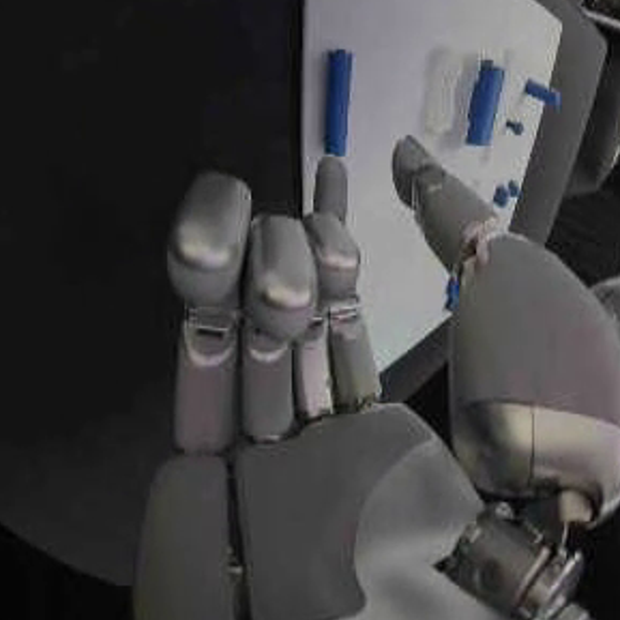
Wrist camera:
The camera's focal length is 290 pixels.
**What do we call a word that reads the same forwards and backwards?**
A word that reads the same both ways is called a palindrome.

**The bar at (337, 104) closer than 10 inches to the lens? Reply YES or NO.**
YES

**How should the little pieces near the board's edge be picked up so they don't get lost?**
Pinch them gently one at a time and lift them slowly, so they don't get knocked off the edge.

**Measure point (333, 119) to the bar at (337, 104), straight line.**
0.3 inches

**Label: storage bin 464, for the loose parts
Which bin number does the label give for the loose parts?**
Bin 464

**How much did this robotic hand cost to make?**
I can't tell what the hand cost from a photo.

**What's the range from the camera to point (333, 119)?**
5.7 inches

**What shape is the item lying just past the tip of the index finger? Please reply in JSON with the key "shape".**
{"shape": "long, narrow bar"}

